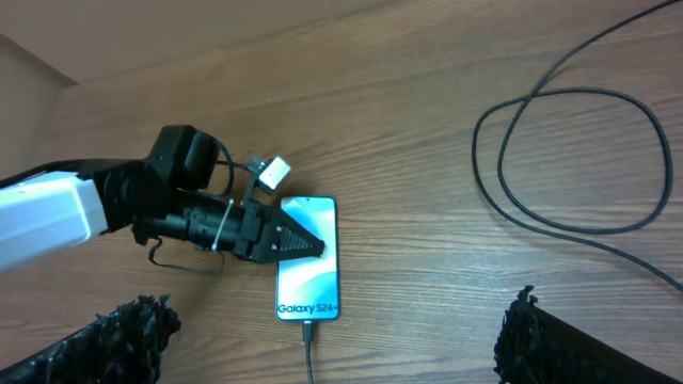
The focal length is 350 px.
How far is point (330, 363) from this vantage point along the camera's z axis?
40.5cm

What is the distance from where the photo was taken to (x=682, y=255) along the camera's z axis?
0.33 metres

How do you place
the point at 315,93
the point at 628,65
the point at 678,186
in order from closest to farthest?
the point at 678,186 → the point at 628,65 → the point at 315,93

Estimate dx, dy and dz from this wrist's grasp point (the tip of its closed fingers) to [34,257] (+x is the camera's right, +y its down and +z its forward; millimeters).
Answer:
(-229, 16, 164)

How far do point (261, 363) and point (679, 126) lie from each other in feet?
1.79

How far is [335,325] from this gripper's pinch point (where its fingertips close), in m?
0.35

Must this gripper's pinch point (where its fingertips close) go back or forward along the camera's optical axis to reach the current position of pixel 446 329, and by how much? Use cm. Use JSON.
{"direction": "forward", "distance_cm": 28.1}

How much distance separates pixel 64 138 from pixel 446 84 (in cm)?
83.9

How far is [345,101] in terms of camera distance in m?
0.54

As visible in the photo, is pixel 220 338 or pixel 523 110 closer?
pixel 523 110

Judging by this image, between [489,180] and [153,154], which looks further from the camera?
[489,180]

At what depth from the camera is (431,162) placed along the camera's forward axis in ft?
1.48

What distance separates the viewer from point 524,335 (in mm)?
85

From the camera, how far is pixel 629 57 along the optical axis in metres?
0.41

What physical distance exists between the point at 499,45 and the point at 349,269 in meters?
0.37

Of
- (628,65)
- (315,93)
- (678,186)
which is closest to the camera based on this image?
(678,186)

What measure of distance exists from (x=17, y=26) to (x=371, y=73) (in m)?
0.73

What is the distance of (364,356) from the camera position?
1.295 feet

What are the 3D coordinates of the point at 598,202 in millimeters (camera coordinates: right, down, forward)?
(279, 12, 369)

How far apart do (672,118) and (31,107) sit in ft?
3.88

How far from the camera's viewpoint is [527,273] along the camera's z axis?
0.37 meters

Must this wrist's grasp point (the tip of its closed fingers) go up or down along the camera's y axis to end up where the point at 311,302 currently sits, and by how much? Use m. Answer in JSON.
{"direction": "down", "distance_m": 0.102}

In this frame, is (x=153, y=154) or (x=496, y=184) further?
(x=496, y=184)

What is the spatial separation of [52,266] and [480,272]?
0.74 m

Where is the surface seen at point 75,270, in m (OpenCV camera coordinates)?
(-0.471, 0.143, 0.613)

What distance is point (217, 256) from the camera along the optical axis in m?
0.52

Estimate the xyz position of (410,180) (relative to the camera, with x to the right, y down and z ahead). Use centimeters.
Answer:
(9.4, -1.3, 45.3)
